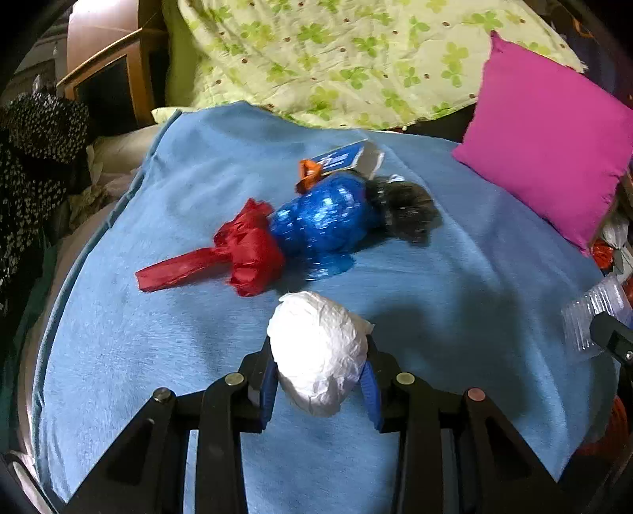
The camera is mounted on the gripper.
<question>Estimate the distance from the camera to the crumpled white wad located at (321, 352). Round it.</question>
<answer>Somewhere near 8 cm.</answer>
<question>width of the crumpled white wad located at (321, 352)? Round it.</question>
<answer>Around 4 cm across.</answer>
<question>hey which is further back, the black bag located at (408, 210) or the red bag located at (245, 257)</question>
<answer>The black bag, by depth.</answer>
